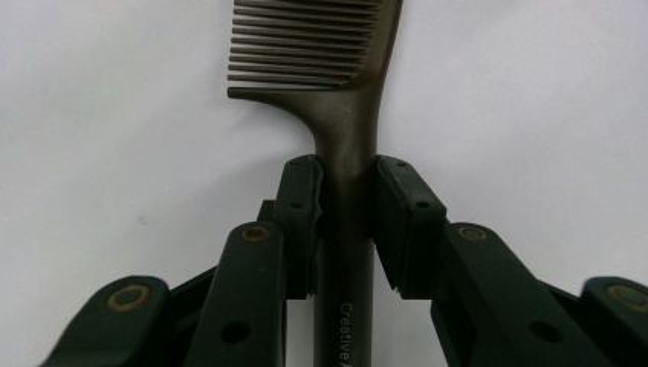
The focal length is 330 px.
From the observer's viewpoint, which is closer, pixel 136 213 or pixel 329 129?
pixel 329 129

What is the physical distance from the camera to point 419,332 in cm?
11.8

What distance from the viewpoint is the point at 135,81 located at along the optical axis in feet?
0.348

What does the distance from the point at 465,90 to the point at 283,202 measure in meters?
0.075

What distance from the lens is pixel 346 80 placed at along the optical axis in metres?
0.087

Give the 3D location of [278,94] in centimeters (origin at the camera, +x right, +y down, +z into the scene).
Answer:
(-1.2, -2.4, 8.8)

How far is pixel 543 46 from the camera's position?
110 millimetres

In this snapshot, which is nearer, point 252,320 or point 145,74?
point 252,320

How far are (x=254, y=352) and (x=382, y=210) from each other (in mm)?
51

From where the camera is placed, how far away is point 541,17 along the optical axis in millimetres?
109

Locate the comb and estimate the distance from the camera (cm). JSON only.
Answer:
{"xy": [347, 144], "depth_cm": 8.8}

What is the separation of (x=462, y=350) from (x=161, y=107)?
0.107m

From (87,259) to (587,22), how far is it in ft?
0.607

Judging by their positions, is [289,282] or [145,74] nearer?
[289,282]

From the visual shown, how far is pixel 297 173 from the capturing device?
0.086 meters

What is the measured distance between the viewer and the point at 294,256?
0.072m

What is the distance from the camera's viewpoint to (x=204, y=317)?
5.0 centimetres

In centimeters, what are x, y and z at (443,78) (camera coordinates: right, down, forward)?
(4.0, -3.5, 11.0)
